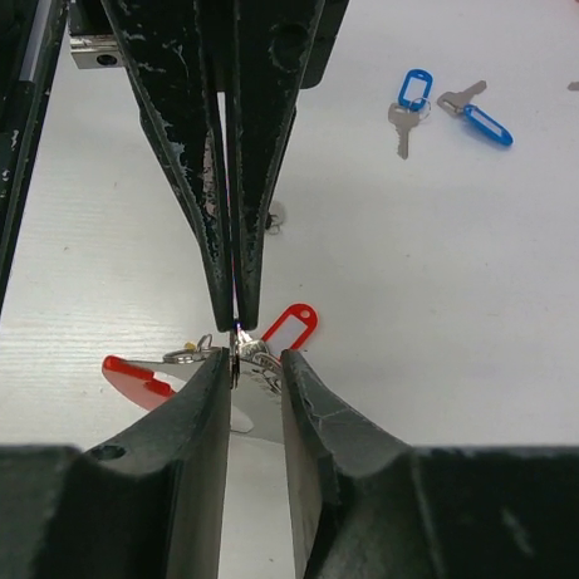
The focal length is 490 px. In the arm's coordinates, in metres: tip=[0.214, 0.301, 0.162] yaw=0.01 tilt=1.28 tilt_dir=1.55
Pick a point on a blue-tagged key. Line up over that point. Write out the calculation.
Blue-tagged key: at (472, 113)
Spot straight below the gripper: (231, 428)
Offset right in the image ≈ 0.184 m
Offset up in the image ≈ 0.239 m
Image right, in the arm's axes = (cos(yaw), sin(yaw)) = (cos(0.01), sin(0.01)) = (1.000, 0.010)
Image up, in the arm's axes = (-sin(yaw), cos(yaw)) = (-0.010, 1.000)
Move = offset right × image right + offset up × image up = 0.184 × (1.000, 0.010) + 0.239 × (-0.010, 1.000) = (0.182, 0.241) m
New position = tip + move = (0.214, 0.301) + (0.182, 0.241) = (0.396, 0.542) m
Length of the move = √(0.182² + 0.241²) = 0.302 m
Lined up before the move (within 0.02 m)? 0.302 ≥ 0.02, so no
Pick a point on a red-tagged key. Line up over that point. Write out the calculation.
Red-tagged key: at (297, 323)
Spot straight below the gripper: (231, 428)
Offset right in the image ≈ 0.041 m
Offset up in the image ≈ 0.066 m
Image right, in the arm's axes = (cos(yaw), sin(yaw)) = (cos(0.01), sin(0.01)) = (1.000, 0.010)
Image up, in the arm's axes = (-sin(yaw), cos(yaw)) = (-0.010, 1.000)
Move = offset right × image right + offset up × image up = 0.041 × (1.000, 0.010) + 0.066 × (-0.010, 1.000) = (0.040, 0.066) m
New position = tip + move = (0.214, 0.301) + (0.040, 0.066) = (0.254, 0.367) m
Length of the move = √(0.040² + 0.066²) = 0.077 m
Lined up before the move (within 0.02 m)? 0.077 ≥ 0.02, so no
